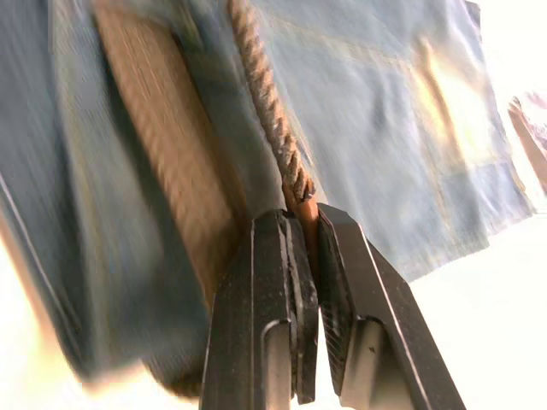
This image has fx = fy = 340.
[INFO] the strap at 266,102 vs point 435,178 nearer: The strap at 266,102.
[INFO] point 23,318 camera distance: 8.5 cm.
[INFO] spatial distance point 119,188 to the strap at 266,102: 4.7 cm.
[INFO] point 107,44 depth (from camera): 9.8 cm.
[INFO] farther object (point 119,188 | point 302,391): Point 119,188.
[INFO] camera range to point 14,257: 8.3 cm.
